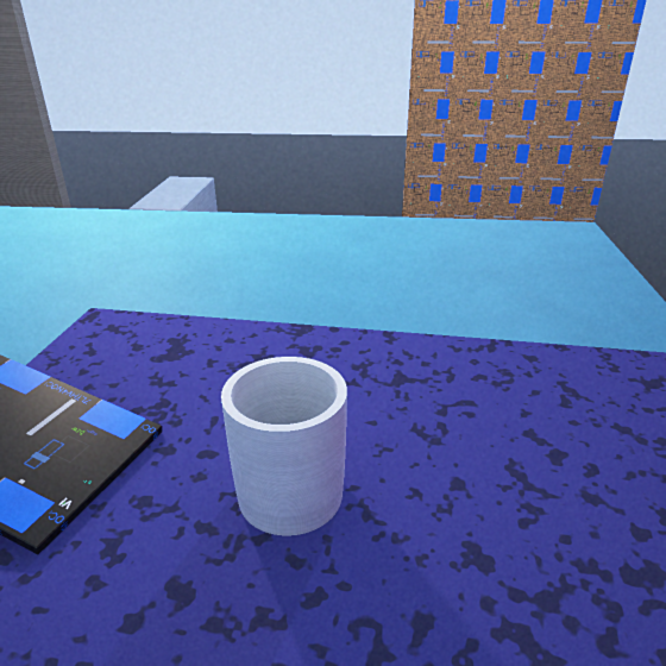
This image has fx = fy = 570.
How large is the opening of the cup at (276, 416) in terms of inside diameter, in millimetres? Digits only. 47
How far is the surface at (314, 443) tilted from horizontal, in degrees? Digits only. 90
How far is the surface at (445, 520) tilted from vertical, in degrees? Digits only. 90
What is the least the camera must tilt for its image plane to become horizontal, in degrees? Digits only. 60
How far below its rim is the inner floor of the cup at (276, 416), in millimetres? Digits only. 56
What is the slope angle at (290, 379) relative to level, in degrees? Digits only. 90
